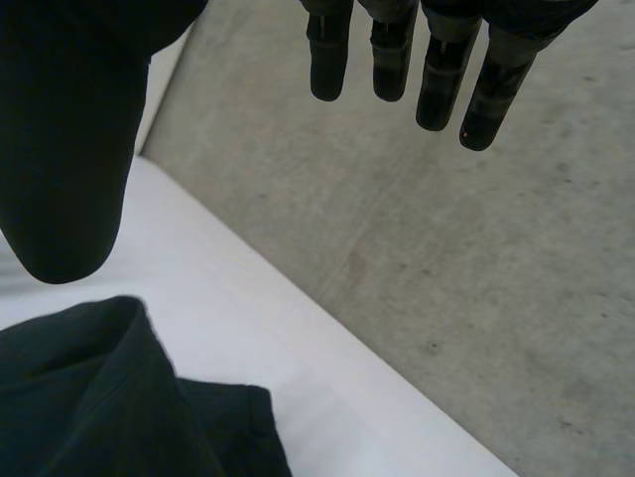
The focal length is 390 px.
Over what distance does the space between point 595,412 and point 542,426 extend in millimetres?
72

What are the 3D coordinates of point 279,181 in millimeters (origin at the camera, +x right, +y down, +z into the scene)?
(-67, -104, 760)

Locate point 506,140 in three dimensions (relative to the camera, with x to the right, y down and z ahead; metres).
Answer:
(0.282, -0.139, 0.570)

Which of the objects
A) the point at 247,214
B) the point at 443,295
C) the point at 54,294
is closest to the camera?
the point at 54,294

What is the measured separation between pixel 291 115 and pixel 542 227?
46.8 centimetres

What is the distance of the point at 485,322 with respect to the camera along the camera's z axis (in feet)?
1.936

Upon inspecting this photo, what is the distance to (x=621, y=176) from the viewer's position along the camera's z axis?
50.6 cm

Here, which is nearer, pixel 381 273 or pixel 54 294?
pixel 54 294

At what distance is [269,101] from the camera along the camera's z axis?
0.768 meters

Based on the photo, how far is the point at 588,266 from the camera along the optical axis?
0.526 m

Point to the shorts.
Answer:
(99,397)

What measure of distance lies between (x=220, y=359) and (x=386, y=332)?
0.951 feet

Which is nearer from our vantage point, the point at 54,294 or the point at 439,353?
the point at 54,294

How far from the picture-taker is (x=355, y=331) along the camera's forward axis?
689 mm

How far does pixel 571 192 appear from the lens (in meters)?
0.532

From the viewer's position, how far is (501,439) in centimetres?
58.5

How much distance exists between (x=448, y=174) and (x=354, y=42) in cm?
28.8

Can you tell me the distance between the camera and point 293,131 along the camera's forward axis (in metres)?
0.743
